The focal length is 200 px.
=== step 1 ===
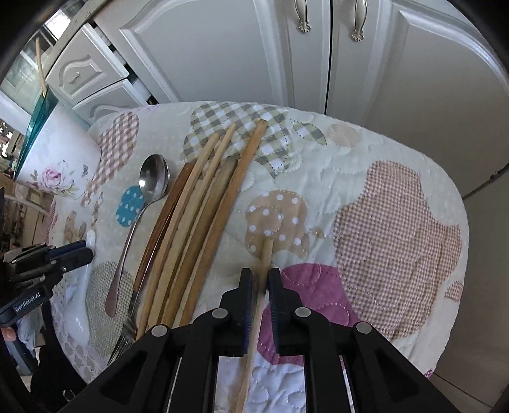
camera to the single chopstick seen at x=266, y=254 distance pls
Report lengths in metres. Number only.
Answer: 0.125
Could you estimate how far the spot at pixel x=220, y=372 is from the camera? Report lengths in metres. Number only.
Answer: 0.110
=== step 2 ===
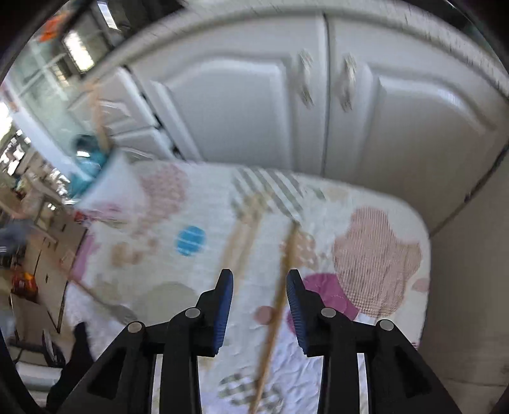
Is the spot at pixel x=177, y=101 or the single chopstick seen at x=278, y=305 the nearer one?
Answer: single chopstick seen at x=278, y=305
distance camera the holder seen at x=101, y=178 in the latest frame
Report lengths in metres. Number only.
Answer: 0.186
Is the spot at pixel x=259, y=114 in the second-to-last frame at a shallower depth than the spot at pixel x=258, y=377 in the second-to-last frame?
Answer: No.
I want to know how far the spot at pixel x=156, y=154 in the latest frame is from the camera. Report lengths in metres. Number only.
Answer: 0.543
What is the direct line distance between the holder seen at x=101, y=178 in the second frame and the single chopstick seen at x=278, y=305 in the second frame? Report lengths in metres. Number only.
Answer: 0.263
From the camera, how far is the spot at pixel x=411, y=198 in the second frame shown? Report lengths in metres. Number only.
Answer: 0.401
